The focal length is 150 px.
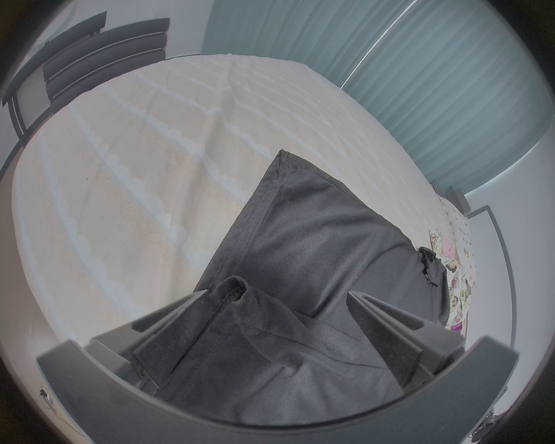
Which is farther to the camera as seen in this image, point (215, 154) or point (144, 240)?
point (215, 154)

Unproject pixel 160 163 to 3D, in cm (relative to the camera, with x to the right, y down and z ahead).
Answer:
(-12.5, -6.3, 13.0)

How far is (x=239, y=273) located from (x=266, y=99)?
0.34 m

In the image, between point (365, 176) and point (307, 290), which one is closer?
point (307, 290)

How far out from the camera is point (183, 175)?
13.7 cm

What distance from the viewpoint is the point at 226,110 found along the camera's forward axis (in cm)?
19.9

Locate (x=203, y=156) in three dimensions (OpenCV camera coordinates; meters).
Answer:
(-0.082, -0.074, 0.151)

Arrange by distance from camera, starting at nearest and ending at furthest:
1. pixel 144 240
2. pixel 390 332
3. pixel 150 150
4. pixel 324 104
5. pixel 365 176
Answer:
pixel 390 332, pixel 144 240, pixel 150 150, pixel 365 176, pixel 324 104

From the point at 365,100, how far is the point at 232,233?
1554 millimetres

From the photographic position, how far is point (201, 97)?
0.20 metres

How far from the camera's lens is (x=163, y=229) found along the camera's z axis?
0.11 metres

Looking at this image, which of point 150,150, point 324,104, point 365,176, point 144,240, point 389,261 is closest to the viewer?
point 144,240

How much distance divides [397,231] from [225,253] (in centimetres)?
30.7

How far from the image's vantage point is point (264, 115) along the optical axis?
0.774 ft

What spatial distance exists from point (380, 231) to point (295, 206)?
0.16 meters

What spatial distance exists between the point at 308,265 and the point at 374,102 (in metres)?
1.54

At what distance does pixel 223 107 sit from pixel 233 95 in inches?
2.32

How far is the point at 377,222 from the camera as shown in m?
0.23

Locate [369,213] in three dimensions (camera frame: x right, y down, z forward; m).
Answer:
(0.154, -0.015, 0.226)

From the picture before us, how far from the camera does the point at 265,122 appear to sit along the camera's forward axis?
22.7 centimetres

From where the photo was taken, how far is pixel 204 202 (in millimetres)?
137

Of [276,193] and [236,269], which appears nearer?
[236,269]

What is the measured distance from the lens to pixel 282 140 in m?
0.22
